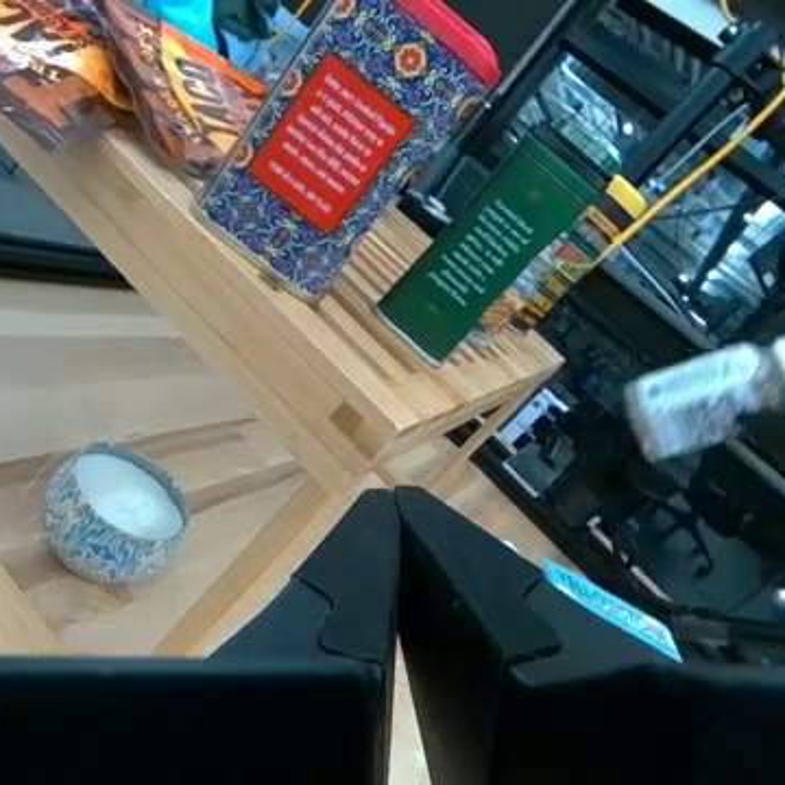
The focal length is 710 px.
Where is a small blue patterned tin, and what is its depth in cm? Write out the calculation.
Location: (391, 73)
Endpoints: (281, 79), (404, 180)
Size in the image = √((404 − 281)² + (180 − 79)²) = 159 px
Real size ≈ 4.2 cm
Depth = focal length × real size ÷ size in the image = 710 × 4.2 ÷ 159 = 18.8 cm
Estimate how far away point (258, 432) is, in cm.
49.6
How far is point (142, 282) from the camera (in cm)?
20.3
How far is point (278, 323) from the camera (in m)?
0.186
